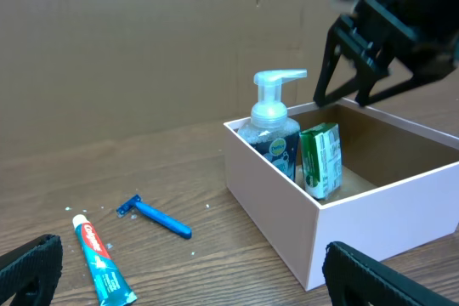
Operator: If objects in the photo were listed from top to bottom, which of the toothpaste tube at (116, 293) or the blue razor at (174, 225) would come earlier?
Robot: The blue razor
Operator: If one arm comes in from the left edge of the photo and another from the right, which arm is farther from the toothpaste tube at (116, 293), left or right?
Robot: Right
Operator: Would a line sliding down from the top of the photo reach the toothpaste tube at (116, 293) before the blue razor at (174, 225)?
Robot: No
